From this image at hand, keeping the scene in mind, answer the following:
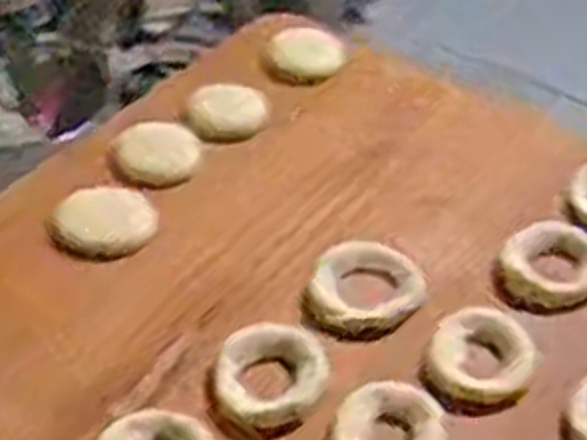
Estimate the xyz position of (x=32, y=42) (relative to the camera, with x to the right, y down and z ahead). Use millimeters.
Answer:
(-390, -265, 1959)

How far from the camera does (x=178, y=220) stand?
81.3 cm

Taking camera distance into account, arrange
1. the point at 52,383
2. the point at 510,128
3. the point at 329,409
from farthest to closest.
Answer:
the point at 510,128 → the point at 52,383 → the point at 329,409

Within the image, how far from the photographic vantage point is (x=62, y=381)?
0.763 m

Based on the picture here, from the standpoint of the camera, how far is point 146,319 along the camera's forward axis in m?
0.786

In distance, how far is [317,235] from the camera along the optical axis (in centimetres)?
79.8

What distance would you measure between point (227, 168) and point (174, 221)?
5.4 cm

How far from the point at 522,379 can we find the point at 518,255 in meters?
0.088

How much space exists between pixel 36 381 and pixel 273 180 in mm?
199

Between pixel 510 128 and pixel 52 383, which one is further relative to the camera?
pixel 510 128

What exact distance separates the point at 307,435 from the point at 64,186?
0.243m

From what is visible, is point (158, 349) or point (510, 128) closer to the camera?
point (158, 349)

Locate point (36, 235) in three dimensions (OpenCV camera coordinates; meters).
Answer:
(-0.155, 0.010, 0.785)

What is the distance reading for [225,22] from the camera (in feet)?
7.021

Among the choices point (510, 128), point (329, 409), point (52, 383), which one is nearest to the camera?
point (329, 409)

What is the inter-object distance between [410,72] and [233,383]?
31.9 centimetres

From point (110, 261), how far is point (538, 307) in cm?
26.3

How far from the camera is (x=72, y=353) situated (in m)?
0.772

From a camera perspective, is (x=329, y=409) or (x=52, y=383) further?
(x=52, y=383)

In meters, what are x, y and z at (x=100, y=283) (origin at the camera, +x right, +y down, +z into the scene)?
(-0.118, 0.039, 0.792)

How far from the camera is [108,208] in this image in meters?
0.812

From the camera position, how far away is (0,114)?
1.923 m

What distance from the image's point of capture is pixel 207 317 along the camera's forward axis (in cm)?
78.7
